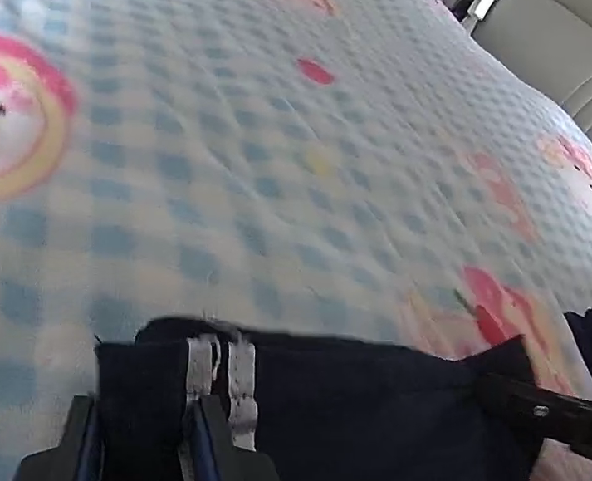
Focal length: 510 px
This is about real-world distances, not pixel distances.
1. Report the point-to-point distance between the point at (389, 45) and the point at (112, 190). Round it.
63 cm
2. What depth does the camera see the point at (46, 426) at? Round it.
11 cm
3. Checking: how far is the point at (20, 263) from my camera right now? Round it.
14 cm
